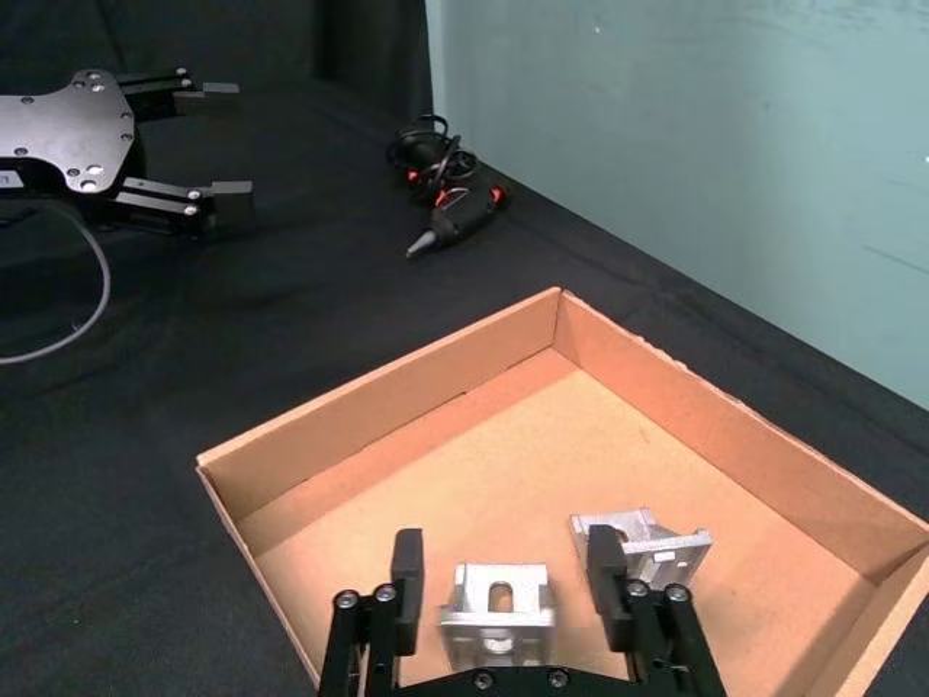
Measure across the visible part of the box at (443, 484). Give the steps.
Actual size ≈ 26.9 cm
Edge pixels: (200, 475), (894, 502)
Apparent size = sqrt((894 - 200)^2 + (502 - 475)^2) = 695 px
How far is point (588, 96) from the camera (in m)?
0.776
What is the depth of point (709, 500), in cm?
26.4
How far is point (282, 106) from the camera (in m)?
0.650
